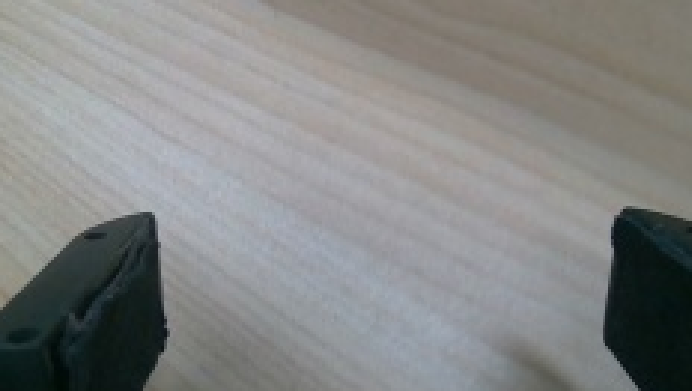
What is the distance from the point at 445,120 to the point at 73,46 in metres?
0.089

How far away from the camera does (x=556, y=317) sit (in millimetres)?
128

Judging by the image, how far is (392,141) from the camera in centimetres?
14.5

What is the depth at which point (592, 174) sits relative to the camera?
14.5cm

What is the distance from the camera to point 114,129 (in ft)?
0.465

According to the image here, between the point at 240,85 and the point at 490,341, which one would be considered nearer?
the point at 490,341

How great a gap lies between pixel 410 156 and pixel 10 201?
8.5 centimetres

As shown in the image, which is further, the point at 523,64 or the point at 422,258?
the point at 523,64

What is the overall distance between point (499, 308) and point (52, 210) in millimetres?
92

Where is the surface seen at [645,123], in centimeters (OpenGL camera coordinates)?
(7.0, 1.7, -15.2)

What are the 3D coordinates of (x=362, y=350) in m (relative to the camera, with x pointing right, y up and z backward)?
(0.003, -0.029, -0.122)

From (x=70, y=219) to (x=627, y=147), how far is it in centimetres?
12.3

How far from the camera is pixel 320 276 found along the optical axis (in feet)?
0.422

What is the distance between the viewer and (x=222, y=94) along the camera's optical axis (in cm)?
14.8

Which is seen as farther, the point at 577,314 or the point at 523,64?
the point at 523,64

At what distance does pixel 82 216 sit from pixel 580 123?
11.2cm

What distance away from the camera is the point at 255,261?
0.129 metres

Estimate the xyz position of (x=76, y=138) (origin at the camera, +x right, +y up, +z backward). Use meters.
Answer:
(-0.059, 0.012, -0.140)

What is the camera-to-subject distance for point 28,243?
12.7 cm

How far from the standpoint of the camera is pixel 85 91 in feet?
0.480

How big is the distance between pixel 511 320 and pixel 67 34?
12.1 cm
